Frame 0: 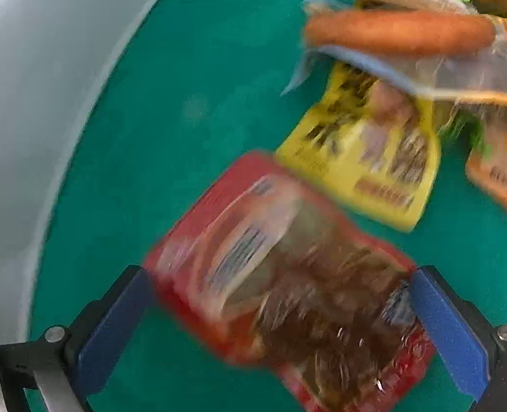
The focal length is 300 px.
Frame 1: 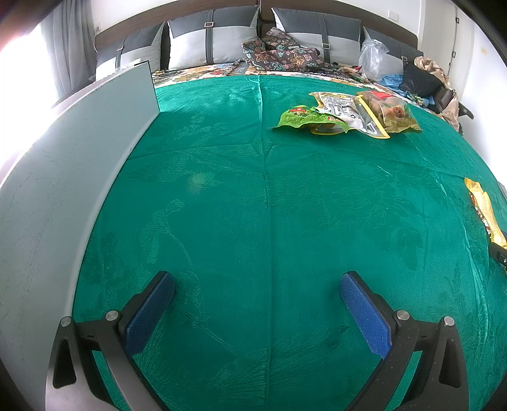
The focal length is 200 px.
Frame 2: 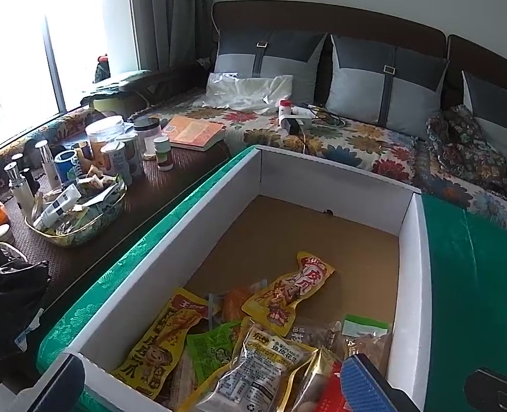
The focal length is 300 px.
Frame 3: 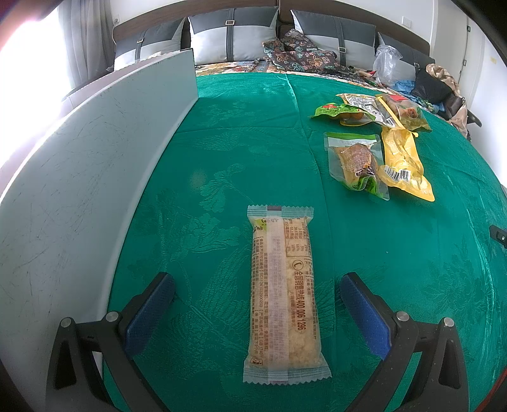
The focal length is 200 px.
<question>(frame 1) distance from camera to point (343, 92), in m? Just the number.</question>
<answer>0.339</answer>
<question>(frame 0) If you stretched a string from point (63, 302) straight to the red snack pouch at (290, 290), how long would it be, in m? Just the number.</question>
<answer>0.113</answer>
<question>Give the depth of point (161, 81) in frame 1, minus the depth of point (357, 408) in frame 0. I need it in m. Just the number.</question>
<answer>0.629</answer>
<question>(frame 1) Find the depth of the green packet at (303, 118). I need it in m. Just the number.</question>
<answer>0.195</answer>
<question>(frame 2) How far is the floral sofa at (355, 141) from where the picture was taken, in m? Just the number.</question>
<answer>1.122</answer>
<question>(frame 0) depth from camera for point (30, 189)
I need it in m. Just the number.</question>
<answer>0.121</answer>
